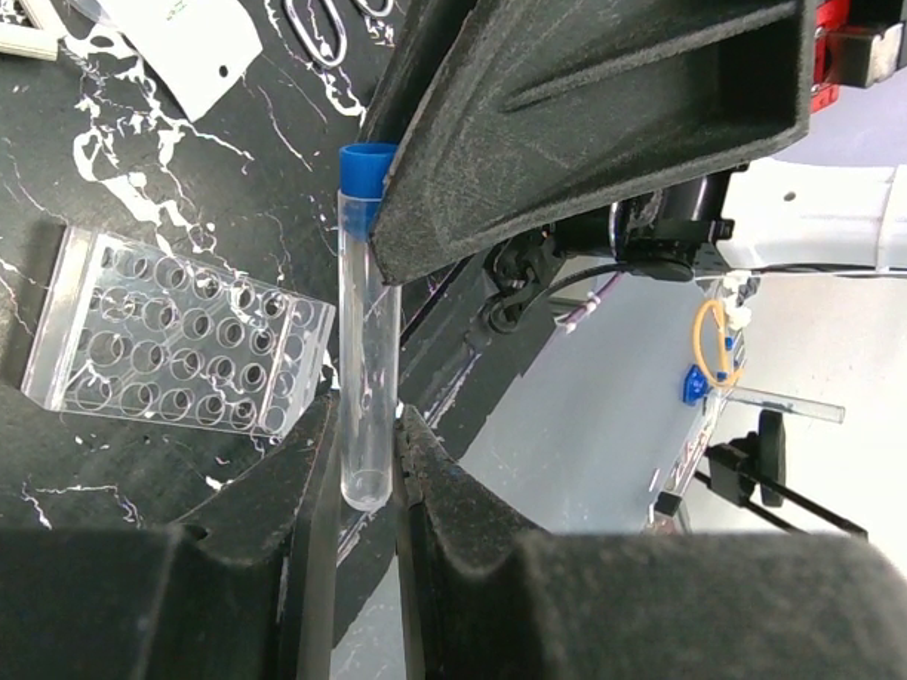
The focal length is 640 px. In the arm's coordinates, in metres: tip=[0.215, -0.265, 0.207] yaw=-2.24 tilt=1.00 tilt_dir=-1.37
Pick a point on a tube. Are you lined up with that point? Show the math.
Tube: pixel (366, 341)
Spot straight below the gripper: (65, 315)
Offset right in the picture ~ -0.011 m (as if seen from straight overhead; perspective puts the point's pixel right of the landing spot)
Offset up in the picture ~ 0.019 m (as if seen from straight overhead; perspective puts the point's pixel below the landing spot)
Picture right, in the arm's axes = (cos(yaw), sin(yaw)) = (cos(-2.24), sin(-2.24)) = (-0.620, -0.784)
Picture up, in the arm's axes = (-sin(yaw), cos(yaw)) = (0.784, -0.620)
Move = offset right * picture right + offset up * picture up = -0.011 * (-0.620, -0.784) + 0.019 * (0.784, -0.620) = (0.022, -0.003) m
New position = tip + move = (0.215, -0.265) + (0.022, -0.003) = (0.237, -0.268) m
Distance to move = sqrt(0.022**2 + (-0.003)**2) = 0.022 m
Lined up (within 0.02 m)? 0.022 >= 0.02, so no
